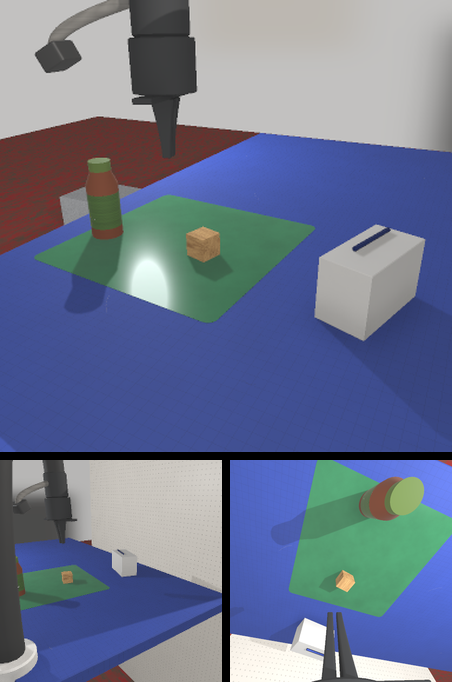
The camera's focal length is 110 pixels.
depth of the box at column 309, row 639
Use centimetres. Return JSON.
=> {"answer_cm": 29.6}
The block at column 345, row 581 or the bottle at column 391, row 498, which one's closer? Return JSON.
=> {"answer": "bottle"}
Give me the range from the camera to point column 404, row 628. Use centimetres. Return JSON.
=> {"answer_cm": 38.4}
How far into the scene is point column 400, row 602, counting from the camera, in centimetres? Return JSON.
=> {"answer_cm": 32.7}
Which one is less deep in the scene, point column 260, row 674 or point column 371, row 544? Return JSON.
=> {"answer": "point column 371, row 544"}
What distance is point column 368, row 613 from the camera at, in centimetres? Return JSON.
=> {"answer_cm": 34.0}
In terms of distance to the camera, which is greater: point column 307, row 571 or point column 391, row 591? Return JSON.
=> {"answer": "point column 391, row 591"}
